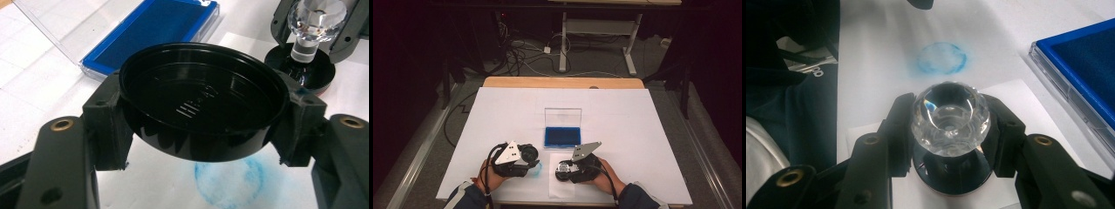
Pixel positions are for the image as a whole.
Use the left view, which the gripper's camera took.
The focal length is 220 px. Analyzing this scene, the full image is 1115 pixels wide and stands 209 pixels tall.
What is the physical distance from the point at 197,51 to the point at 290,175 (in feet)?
0.364

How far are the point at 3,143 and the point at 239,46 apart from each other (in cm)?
22.9

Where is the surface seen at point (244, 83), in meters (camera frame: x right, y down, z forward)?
(0.022, -0.008, 0.083)

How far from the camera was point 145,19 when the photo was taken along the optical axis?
0.243 m

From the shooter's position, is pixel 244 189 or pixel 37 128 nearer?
pixel 244 189

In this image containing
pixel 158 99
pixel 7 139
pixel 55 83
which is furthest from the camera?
pixel 55 83

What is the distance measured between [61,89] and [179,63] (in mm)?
176

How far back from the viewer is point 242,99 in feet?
0.260

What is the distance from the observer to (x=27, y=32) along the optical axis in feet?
0.929

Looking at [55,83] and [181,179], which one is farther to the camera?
[55,83]

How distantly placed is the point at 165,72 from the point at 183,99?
0.013m

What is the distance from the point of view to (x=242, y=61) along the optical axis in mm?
84

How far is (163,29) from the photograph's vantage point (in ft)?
0.753

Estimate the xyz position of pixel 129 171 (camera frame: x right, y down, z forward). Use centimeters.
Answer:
(-3.9, 4.8, 16.1)

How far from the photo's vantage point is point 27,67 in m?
0.242

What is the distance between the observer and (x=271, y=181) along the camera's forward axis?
145 mm

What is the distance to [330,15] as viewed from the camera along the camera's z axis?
134 mm
